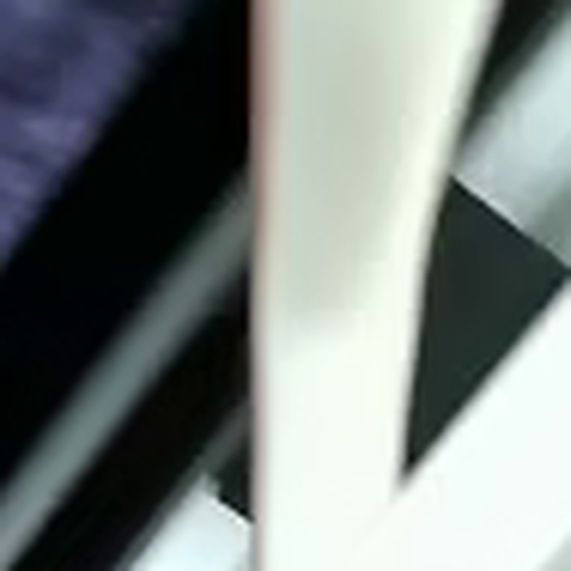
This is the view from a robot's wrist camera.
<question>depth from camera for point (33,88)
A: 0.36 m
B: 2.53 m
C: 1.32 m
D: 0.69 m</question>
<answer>A: 0.36 m</answer>
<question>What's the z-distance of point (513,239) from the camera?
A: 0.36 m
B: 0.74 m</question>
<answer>A: 0.36 m</answer>
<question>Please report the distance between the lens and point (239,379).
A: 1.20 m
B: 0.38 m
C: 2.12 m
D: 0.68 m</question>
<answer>B: 0.38 m</answer>
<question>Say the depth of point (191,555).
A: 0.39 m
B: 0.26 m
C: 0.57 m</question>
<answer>A: 0.39 m</answer>
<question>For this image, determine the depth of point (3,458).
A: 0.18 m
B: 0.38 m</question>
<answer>B: 0.38 m</answer>
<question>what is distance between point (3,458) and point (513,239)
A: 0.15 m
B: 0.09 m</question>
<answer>A: 0.15 m</answer>
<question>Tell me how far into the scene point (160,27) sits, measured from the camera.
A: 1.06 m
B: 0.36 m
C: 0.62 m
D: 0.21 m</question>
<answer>B: 0.36 m</answer>
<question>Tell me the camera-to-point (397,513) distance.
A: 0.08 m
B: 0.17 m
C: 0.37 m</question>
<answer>C: 0.37 m</answer>
